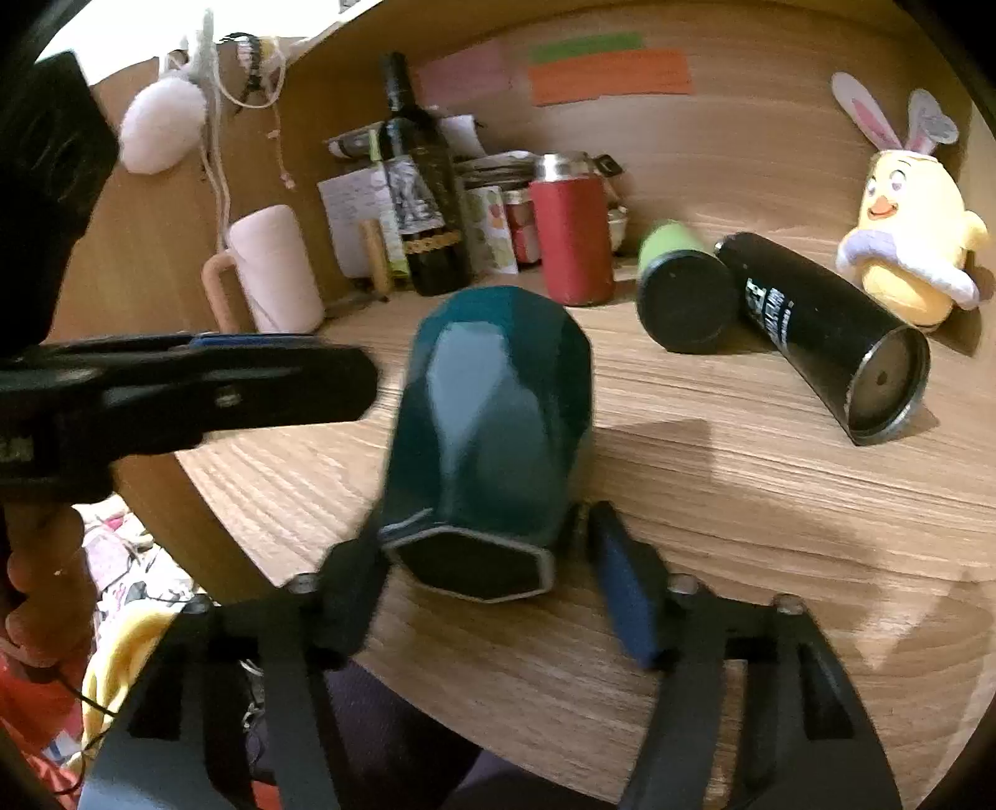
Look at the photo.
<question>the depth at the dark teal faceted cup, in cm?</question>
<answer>9.3 cm</answer>
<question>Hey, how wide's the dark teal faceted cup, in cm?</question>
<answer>5.2 cm</answer>
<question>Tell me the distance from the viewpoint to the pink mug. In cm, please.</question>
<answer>33.8 cm</answer>
